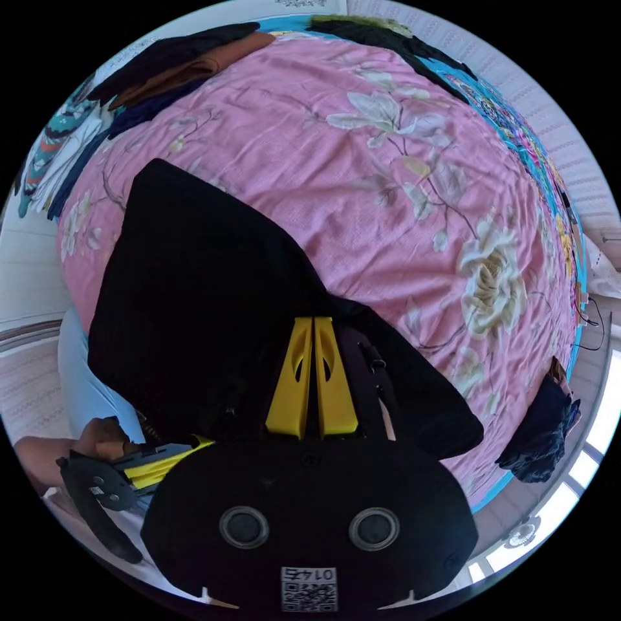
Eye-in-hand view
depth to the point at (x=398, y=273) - 0.202 meters
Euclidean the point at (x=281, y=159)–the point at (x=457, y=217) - 0.262 meters
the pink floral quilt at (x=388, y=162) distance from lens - 0.180 meters
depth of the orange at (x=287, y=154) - not in the image
